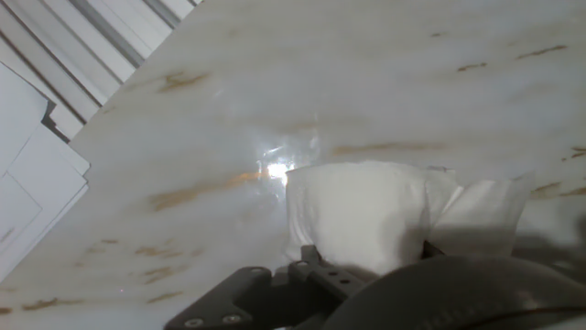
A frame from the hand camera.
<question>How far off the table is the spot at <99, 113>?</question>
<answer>0.0 centimetres.</answer>
